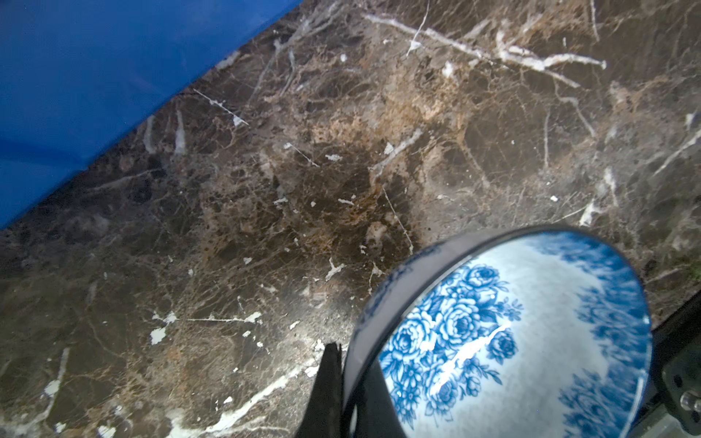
### Tell me how far into the scene the spot at <495, 41> sits, measured from the camera. Measure in centimetres. Roughly is fine. Answer in a sentence.
Looking through the camera, the spot at <495, 41> is about 16 cm away.

### Which is farther from the spot the photo was taken from, the spot at <601, 383> or the spot at <198, 306>? Answer in a sentence.
Between the spot at <601, 383> and the spot at <198, 306>, the more distant from the lens is the spot at <198, 306>.

### Looking at this photo, what's the depth of the spot at <428, 115>, in centimetres? Roughly is fine. Answer in a sentence.
Relative to the camera, the spot at <428, 115> sits at a depth of 16 cm.

### The spot at <192, 143> — depth, in centimetres? Roughly is fine. Answer in a sentence.
From the lens, the spot at <192, 143> is about 14 cm away.

### How far into the scene is the spot at <271, 343>, counting from the camera, in centimetres? Roughly is fine. Answer in a sentence.
From the viewpoint of this photo, the spot at <271, 343> is 16 cm away.

### Need depth of the spot at <375, 157> from the camera. Measure in centimetres. Roughly is fine. Answer in a sentence.
The distance from the camera to the spot at <375, 157> is 16 cm.

